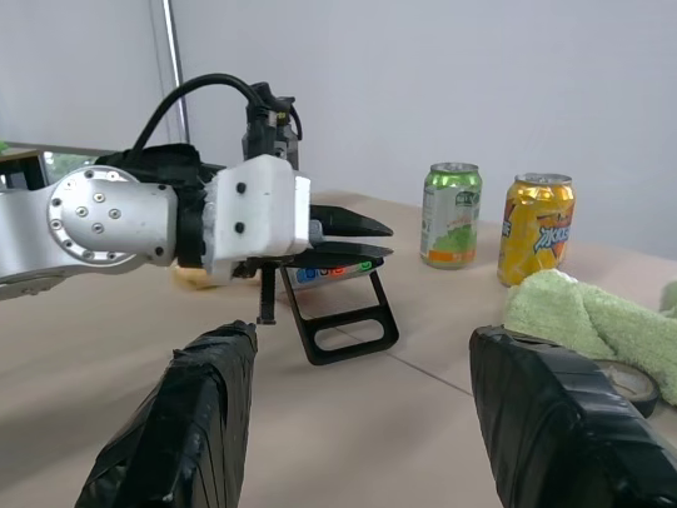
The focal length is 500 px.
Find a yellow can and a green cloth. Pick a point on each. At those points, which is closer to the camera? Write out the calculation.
Yellow can: at (539, 199), depth: about 42.7 cm
Green cloth: at (671, 344), depth: about 30.4 cm
Depths: 30.4 < 42.7
Closer: green cloth
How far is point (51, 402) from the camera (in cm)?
34.6
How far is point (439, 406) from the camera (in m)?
0.32
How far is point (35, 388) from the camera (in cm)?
36.3
